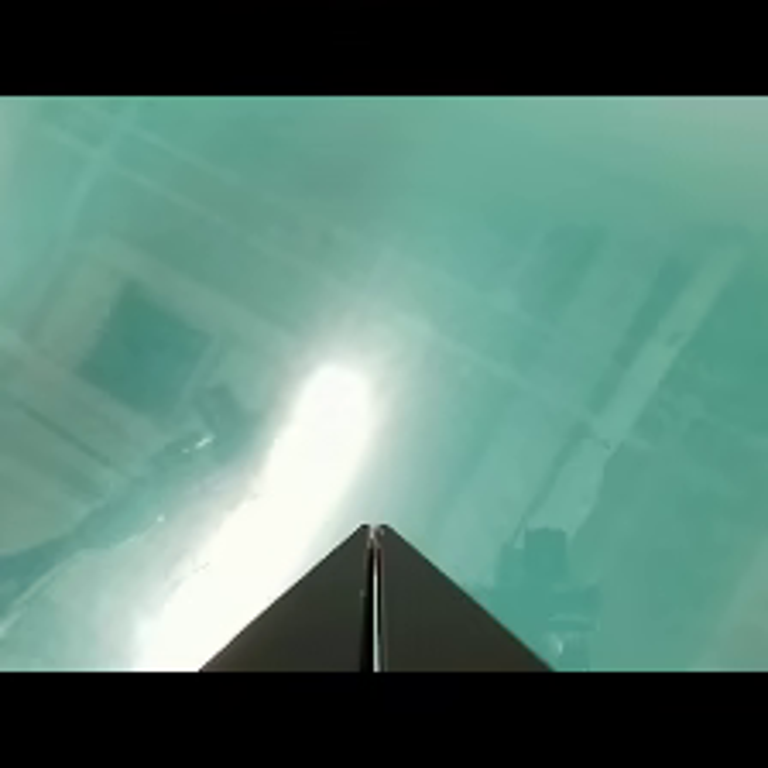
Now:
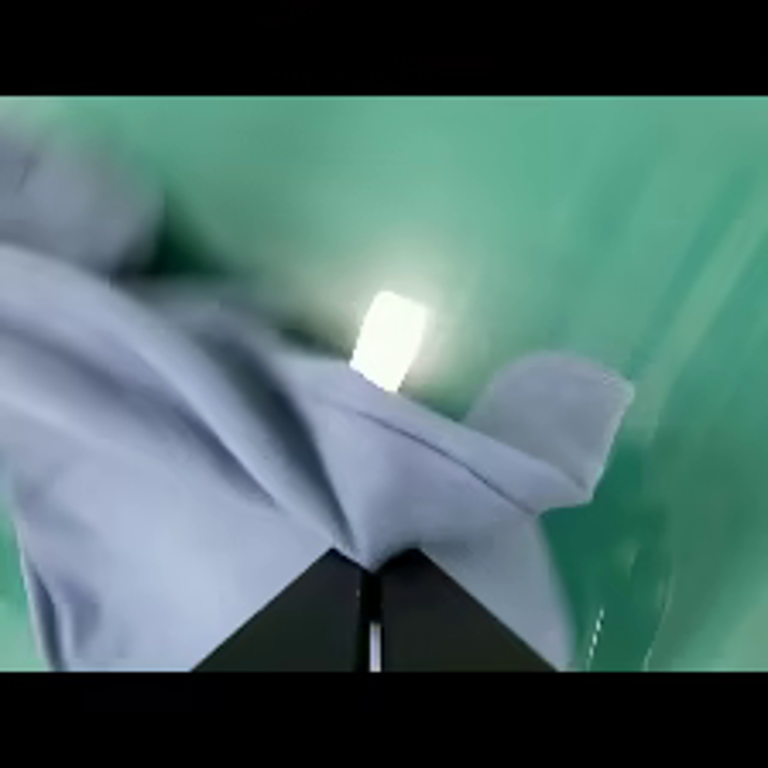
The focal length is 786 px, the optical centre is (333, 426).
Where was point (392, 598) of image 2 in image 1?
on the gripper
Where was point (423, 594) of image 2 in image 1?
on the gripper
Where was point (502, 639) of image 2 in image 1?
on the gripper
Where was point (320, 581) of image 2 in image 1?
on the gripper
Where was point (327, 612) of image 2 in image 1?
on the gripper
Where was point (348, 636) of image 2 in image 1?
on the gripper
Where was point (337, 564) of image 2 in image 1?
on the gripper
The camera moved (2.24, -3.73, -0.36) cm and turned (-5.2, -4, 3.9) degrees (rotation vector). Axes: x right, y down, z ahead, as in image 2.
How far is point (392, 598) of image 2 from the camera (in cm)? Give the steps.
Match in image 1: it moves with the camera, so can't triangulate
Depth ≈ 13.2 cm
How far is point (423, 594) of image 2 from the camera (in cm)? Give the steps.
Match in image 1: it moves with the camera, so can't triangulate
Depth ≈ 12.9 cm
